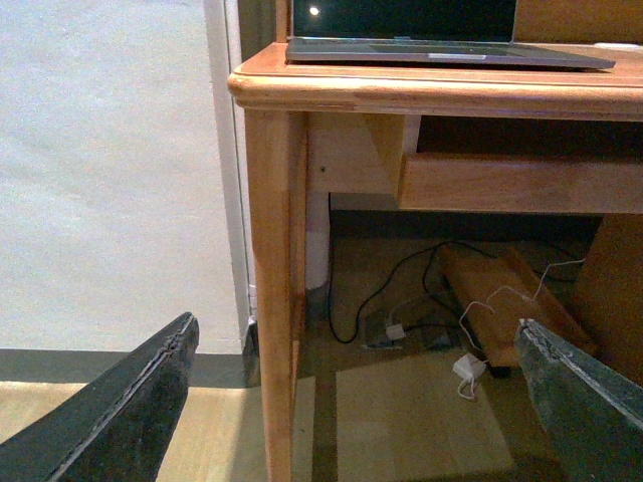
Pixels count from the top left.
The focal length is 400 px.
1. Moving forward 600mm along where it's aimed, does the hand stay short of the desk leg at (271, 302)? Yes or no?
no
2. Horizontally speaking, is the desk leg at (271, 302) right of the tool tip? Yes or no?
no
